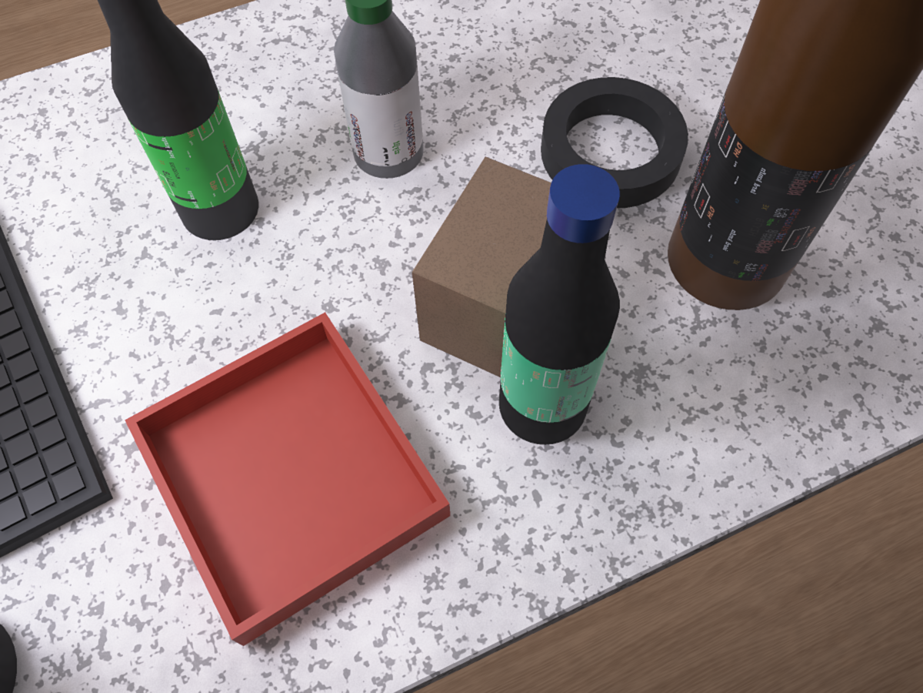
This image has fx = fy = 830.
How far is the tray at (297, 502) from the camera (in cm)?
54.4
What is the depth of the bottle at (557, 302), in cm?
42.6
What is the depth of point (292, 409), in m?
0.561
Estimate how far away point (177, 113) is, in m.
0.511
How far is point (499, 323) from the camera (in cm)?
50.6
